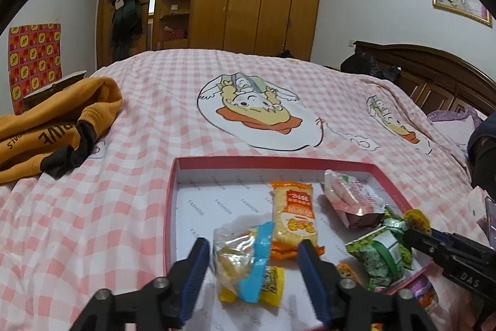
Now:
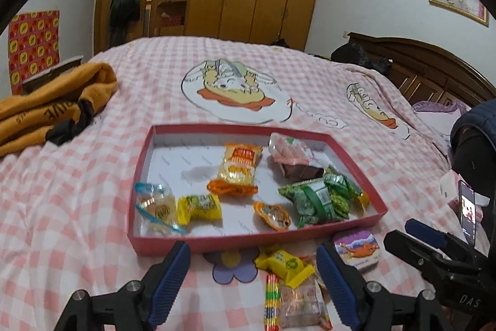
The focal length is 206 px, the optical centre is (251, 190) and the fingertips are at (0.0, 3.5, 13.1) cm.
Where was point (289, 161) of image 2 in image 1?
[354, 210]
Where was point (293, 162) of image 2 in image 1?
[359, 211]
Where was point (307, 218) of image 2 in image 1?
[379, 280]
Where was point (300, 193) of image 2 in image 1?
[373, 252]
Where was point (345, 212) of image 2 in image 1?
[409, 262]
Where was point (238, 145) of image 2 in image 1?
[286, 186]
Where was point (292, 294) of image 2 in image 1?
out of view
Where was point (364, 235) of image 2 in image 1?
[424, 283]
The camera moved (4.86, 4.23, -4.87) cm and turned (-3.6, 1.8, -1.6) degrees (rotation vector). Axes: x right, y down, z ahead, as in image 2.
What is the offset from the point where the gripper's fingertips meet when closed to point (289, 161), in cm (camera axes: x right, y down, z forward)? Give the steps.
Same point in image 1: (354, 210)
Lens distortion: too large to triangulate
Depth by eye ≈ 23.4 cm
Right of the camera = (x − centre x) × depth ÷ focal length = (289 − 251) × 23.4 ÷ 206 = 4.3 cm
Down from the camera = (y − centre y) × depth ÷ focal length = (161 − 190) × 23.4 ÷ 206 = -3.3 cm
From the fingertips = (right, down, depth) − fingertips = (4.3, -3.3, 23.4) − (0.0, 3.5, 13.1) = (4.3, -6.8, 10.3) cm
Between the fingers? no
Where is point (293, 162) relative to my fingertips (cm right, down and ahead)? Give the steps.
Same point in image 1: (359, 211)
Lens distortion: too large to triangulate
Depth by eye ≈ 23.1 cm
Right of the camera = (x − centre x) × depth ÷ focal length = (293 − 251) × 23.1 ÷ 206 = 4.7 cm
Down from the camera = (y − centre y) × depth ÷ focal length = (162 − 190) × 23.1 ÷ 206 = -3.1 cm
From the fingertips = (right, down, depth) − fingertips = (4.7, -3.1, 23.1) − (0.0, 3.5, 13.1) = (4.7, -6.6, 10.0) cm
Between the fingers? no
